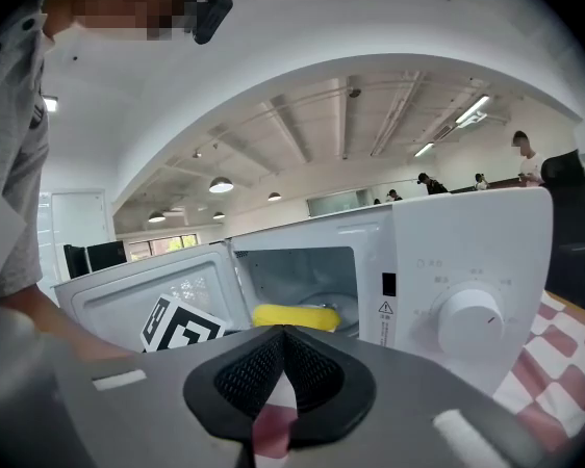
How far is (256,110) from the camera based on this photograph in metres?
2.353

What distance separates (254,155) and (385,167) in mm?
4030

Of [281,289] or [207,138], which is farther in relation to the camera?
[207,138]

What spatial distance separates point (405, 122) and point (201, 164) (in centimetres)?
518.1

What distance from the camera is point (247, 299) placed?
355mm

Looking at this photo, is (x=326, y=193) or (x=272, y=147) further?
(x=326, y=193)

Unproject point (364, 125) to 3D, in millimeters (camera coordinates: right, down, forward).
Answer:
(1809, -2717, 3335)

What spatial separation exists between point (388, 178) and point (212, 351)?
576.0cm

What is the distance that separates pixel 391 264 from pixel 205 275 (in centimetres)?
32.8

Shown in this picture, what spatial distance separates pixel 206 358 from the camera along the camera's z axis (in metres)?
0.056

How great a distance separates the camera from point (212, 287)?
0.308m

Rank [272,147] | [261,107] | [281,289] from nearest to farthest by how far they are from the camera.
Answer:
[281,289], [261,107], [272,147]

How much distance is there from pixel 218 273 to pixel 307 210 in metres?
4.747

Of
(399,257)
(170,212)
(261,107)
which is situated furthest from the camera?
(170,212)

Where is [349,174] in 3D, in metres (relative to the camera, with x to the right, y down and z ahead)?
(1.790, -1.894, 4.692)

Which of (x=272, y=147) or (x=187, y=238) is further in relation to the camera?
(x=187, y=238)

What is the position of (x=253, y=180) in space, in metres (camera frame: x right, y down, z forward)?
(-1.244, -1.740, 4.855)

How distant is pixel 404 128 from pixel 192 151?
16.902 feet

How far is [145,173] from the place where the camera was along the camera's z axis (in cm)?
148.8

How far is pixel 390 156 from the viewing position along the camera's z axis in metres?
4.410

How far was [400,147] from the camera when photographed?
4202mm

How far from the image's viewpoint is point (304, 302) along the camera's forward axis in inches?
15.67

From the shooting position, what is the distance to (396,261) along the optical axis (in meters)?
0.114
